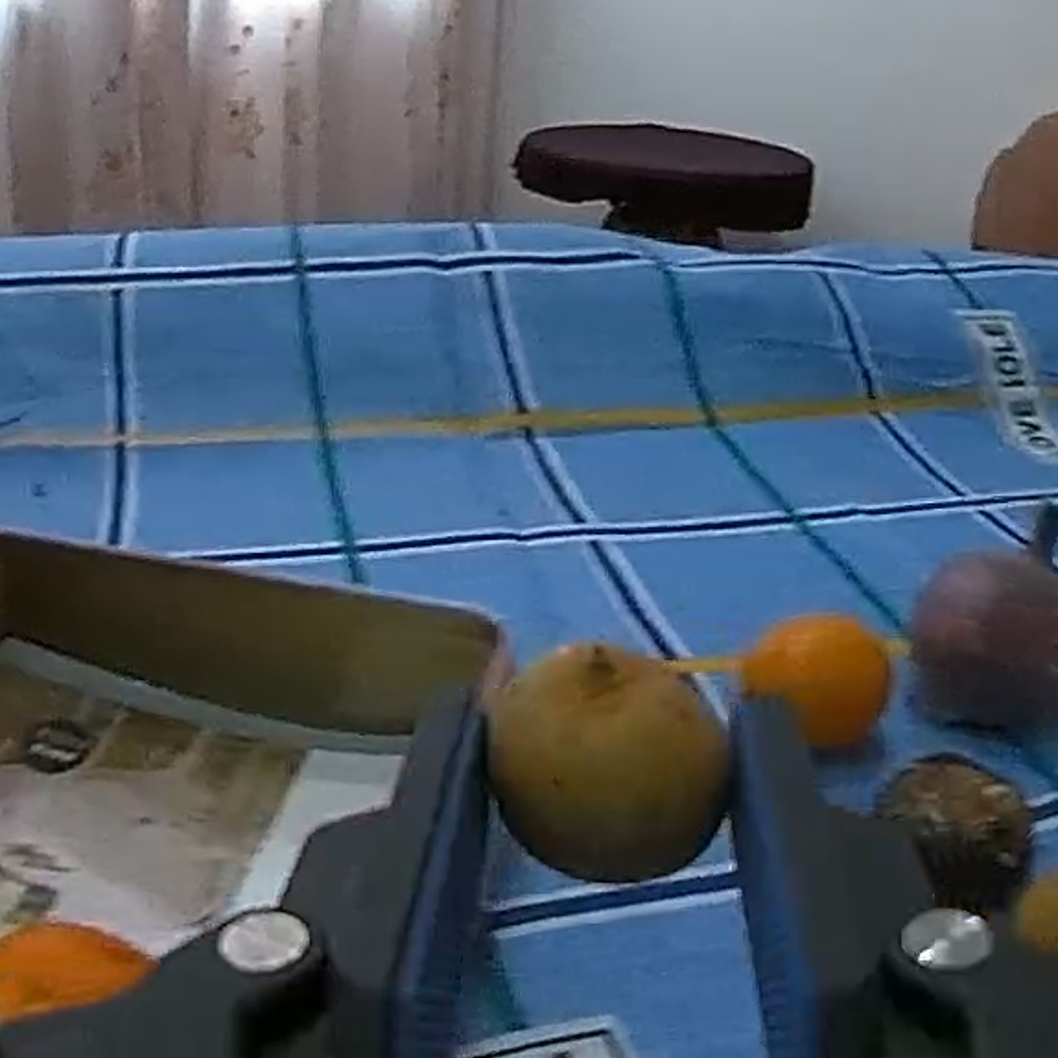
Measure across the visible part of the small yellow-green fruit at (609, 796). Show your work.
True size: about 2.5 cm
Edges: (609, 644), (609, 881)
Size in pixels = 881 - 644 = 237 px
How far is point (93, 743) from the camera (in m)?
0.25
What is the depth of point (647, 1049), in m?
0.19
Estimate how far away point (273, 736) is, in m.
0.26
